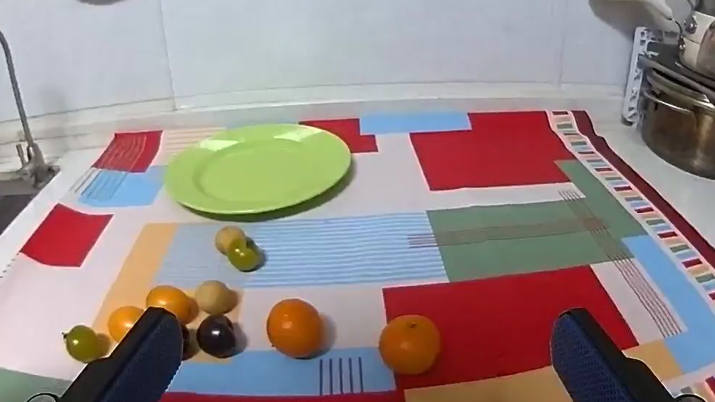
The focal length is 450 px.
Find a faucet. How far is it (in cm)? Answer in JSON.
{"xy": [33, 166], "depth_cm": 52.5}
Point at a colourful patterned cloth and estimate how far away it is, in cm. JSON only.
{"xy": [478, 222], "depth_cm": 43.0}
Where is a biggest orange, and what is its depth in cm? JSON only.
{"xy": [410, 341], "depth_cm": 26.5}
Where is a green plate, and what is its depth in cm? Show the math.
Position in the image: (252, 170)
Endpoints: (165, 183), (350, 156)
Span in pixels = sqrt((350 - 165)^2 + (183 - 156)^2) = 187 px
True span: about 21.7 cm
Distance = focal length * true span / span in pixels = 450 * 21.7 / 187 = 52.2 cm
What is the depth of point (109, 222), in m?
0.434
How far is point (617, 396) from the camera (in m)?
0.072
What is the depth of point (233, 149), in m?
0.564
